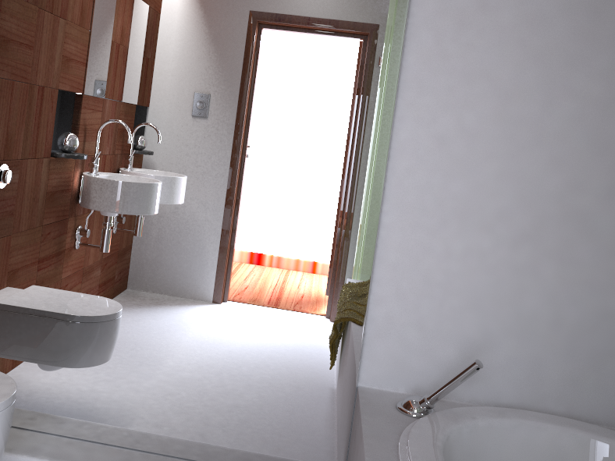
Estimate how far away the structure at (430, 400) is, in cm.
195.7
